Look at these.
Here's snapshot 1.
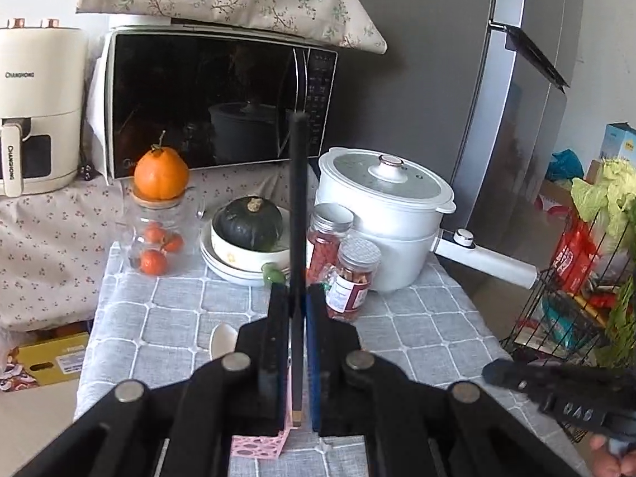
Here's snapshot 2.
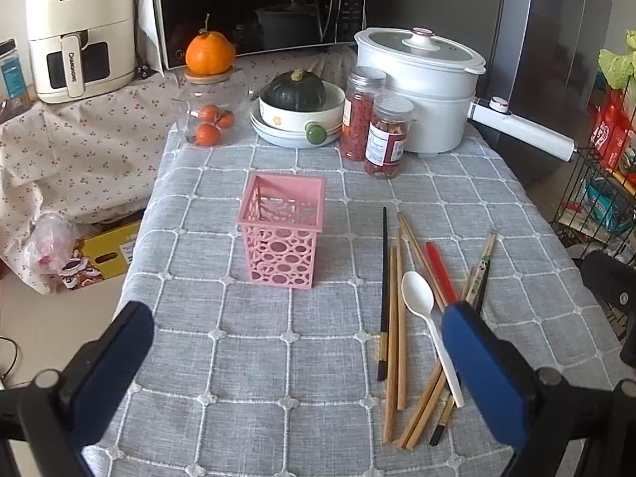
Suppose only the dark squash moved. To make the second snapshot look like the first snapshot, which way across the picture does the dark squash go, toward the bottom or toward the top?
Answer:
toward the bottom
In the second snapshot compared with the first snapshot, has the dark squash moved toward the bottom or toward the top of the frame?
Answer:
toward the top
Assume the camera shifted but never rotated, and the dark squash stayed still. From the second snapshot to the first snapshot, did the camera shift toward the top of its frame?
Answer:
yes
